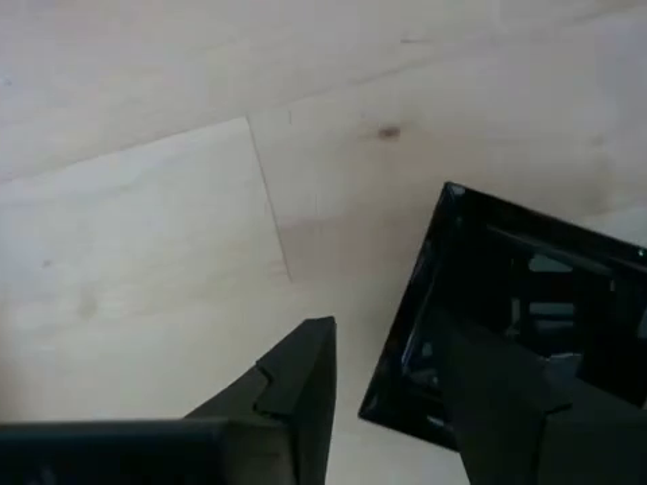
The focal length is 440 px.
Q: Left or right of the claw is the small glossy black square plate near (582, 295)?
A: Right
